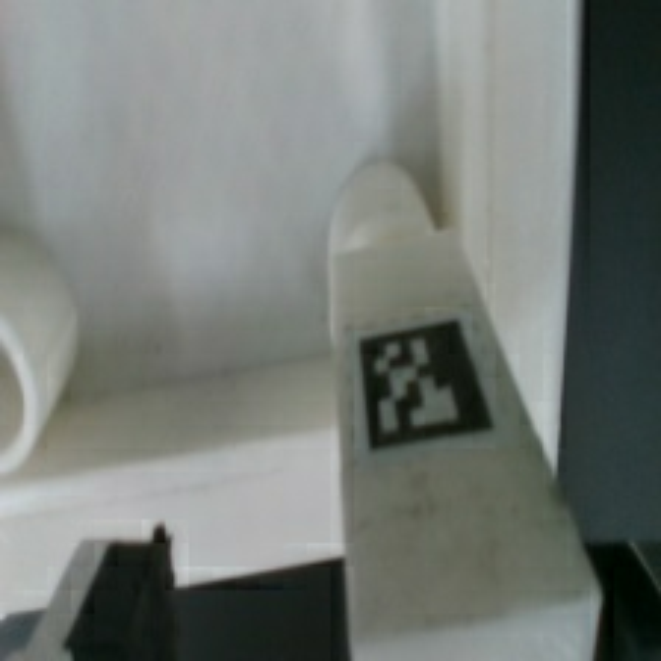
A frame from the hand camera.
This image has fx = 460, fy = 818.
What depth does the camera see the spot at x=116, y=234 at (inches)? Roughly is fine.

Looks like 6 inches.

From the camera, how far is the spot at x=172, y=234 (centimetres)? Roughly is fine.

Its depth is about 15 centimetres.

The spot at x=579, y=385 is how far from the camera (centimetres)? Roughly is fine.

Depth: 17 centimetres.

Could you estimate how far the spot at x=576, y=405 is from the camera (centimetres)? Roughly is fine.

Its depth is about 17 centimetres.

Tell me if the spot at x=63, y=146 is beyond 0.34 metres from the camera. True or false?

false

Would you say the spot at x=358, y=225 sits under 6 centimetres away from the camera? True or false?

false

